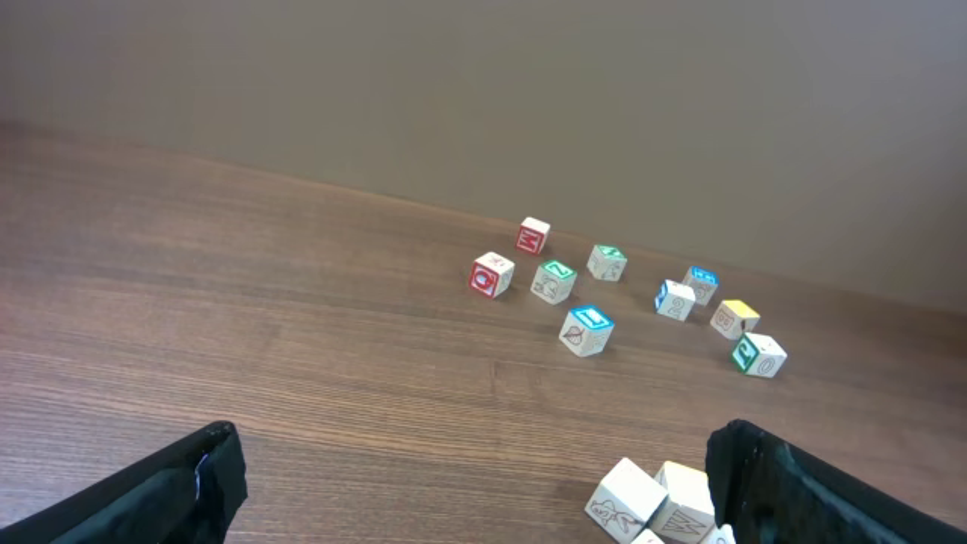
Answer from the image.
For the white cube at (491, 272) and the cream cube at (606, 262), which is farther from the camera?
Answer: The cream cube.
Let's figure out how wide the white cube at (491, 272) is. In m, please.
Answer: 0.039 metres.
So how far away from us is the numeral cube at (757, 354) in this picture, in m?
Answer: 0.451 metres.
